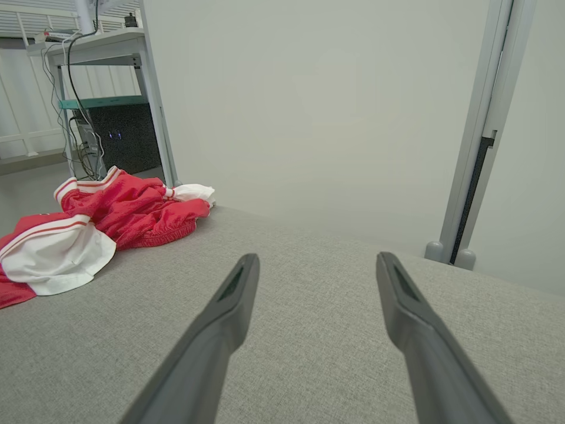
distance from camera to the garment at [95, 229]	38 centimetres
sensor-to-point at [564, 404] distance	16 centimetres
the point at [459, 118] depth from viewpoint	57 centimetres
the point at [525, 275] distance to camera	57 centimetres
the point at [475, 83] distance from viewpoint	53 centimetres
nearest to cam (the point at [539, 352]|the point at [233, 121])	the point at [539, 352]
